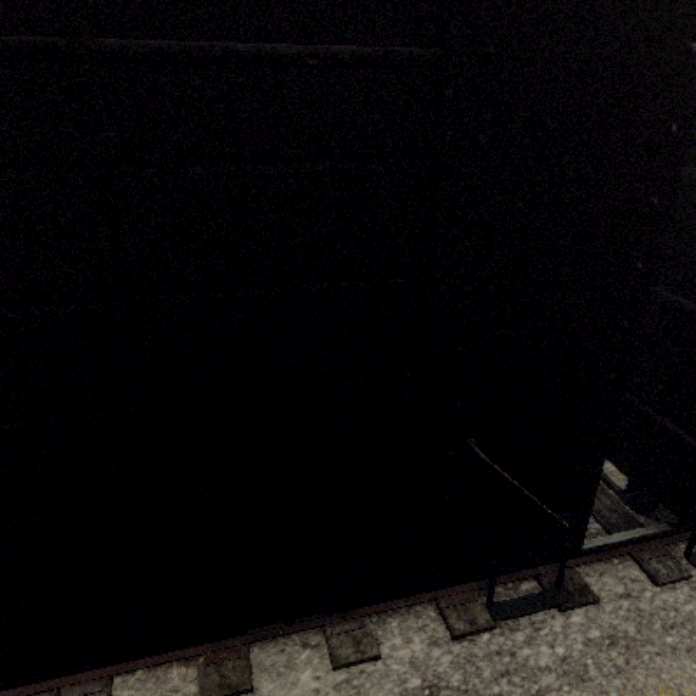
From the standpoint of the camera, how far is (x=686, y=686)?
4203 mm

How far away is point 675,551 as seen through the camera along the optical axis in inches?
210

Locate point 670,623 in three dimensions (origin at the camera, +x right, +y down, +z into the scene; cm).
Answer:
(287, 247, 464)

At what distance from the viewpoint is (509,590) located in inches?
195

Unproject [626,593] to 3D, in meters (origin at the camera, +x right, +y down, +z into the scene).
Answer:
(2.60, 2.30, 4.89)

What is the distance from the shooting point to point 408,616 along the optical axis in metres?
4.72

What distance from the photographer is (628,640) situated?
14.8 ft

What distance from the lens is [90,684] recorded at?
4.17 metres

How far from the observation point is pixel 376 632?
4588 millimetres

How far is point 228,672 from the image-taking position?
4237 mm

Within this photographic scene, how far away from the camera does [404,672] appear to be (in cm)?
425
